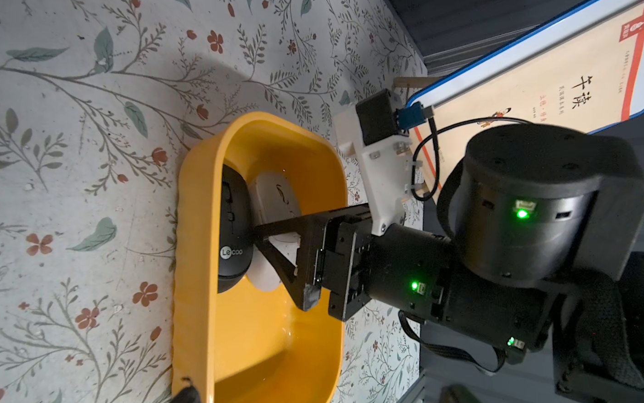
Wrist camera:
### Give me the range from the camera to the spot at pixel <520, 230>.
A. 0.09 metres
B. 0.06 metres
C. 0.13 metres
C.

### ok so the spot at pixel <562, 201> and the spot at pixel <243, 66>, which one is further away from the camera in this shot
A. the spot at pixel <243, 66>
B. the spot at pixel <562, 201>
A.

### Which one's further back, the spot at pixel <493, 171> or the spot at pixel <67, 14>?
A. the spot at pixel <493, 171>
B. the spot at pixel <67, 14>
B.

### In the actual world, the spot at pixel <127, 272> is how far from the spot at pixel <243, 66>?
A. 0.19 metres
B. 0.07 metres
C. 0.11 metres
A.

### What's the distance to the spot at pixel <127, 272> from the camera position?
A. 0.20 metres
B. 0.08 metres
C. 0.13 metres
A.

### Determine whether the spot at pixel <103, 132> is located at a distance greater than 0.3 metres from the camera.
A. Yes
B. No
B.

